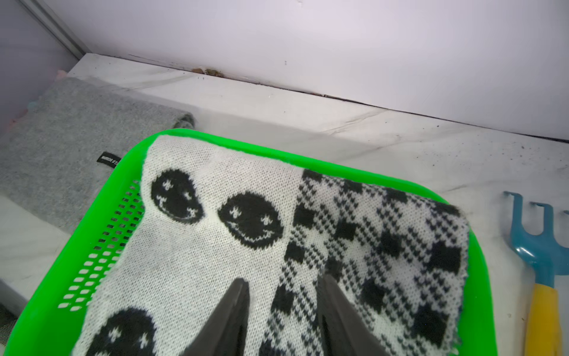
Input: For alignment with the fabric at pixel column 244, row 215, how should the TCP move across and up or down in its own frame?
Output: 1.5 inches left, 1.2 inches down.
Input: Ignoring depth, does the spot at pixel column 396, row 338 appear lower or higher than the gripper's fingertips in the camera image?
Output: Lower.
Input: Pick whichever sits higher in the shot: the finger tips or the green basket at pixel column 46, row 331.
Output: The finger tips.
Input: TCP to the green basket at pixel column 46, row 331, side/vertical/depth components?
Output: 8.5 inches left, 4.4 inches down, 1.5 inches forward.
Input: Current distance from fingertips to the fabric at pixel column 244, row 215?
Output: 4.1 inches.
